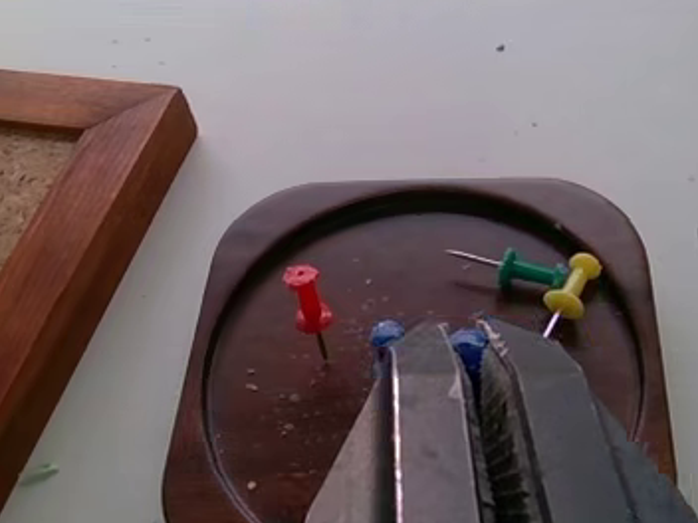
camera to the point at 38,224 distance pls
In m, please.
0.182 metres
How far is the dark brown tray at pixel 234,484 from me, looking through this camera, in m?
0.137 metres
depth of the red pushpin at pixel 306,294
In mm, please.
145 millimetres
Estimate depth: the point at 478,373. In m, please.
0.085 metres
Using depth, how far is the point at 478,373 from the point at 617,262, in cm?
7.9 centimetres
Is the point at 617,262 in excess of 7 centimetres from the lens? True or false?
True
